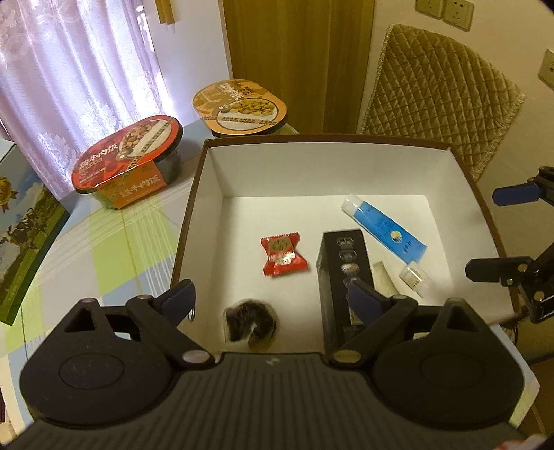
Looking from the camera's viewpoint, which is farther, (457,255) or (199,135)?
(199,135)

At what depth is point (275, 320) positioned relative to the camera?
29.3 centimetres

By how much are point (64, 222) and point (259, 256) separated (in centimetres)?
39.9

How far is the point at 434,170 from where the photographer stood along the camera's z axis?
32.8 centimetres

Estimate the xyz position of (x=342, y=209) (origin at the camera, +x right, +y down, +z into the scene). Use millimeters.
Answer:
(99, -16, 364)

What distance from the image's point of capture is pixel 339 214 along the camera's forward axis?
14.65 inches

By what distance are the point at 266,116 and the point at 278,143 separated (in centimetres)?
9.1

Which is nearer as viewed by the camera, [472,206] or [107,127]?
[472,206]

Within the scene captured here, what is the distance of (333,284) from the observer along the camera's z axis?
234 millimetres

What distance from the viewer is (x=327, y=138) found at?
0.303 meters

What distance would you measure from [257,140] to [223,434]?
30.6 centimetres

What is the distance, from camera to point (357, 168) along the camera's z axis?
34.1cm

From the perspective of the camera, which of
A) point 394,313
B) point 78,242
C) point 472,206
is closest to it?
point 394,313

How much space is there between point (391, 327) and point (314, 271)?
255 millimetres

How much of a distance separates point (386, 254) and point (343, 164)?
0.138 m

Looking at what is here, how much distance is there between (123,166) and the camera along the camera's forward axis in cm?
33.3

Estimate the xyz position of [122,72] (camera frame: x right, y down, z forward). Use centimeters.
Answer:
(-69.8, -68.7, 89.8)

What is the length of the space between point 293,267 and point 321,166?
0.141 m

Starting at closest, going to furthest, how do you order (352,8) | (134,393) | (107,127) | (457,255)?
1. (134,393)
2. (457,255)
3. (352,8)
4. (107,127)

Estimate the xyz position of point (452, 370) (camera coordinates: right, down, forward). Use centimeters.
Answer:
(4.6, 3.8, 4.6)

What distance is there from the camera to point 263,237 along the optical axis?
357 millimetres

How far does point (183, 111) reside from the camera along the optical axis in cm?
111.2
